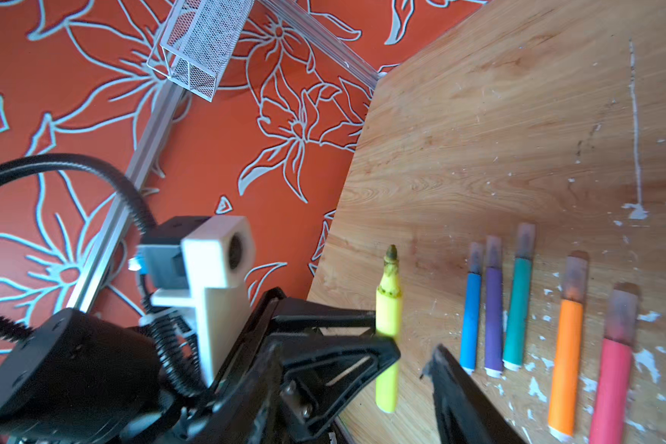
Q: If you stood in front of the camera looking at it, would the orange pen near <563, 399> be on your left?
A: yes
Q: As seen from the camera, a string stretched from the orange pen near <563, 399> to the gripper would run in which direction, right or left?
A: left
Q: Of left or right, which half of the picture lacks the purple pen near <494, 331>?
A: left
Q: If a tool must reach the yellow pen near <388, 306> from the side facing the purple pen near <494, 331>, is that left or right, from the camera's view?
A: right
